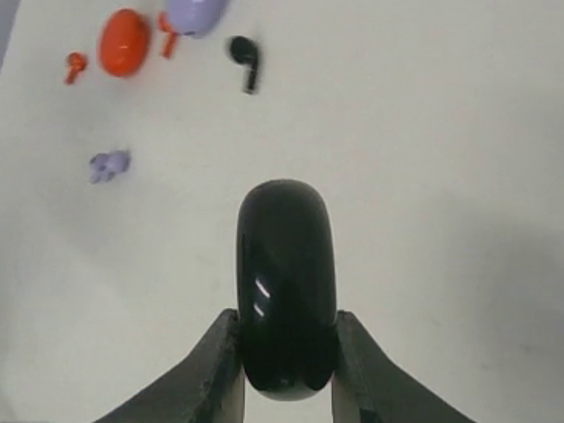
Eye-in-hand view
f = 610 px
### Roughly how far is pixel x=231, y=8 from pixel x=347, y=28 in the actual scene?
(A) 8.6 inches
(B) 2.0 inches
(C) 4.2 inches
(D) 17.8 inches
(C) 4.2 inches

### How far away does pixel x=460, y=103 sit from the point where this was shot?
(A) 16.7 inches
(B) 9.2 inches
(B) 9.2 inches

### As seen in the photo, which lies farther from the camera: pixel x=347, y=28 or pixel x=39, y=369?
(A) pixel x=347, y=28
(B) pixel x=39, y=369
(B) pixel x=39, y=369

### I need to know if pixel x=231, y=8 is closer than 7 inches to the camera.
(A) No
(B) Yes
(A) No

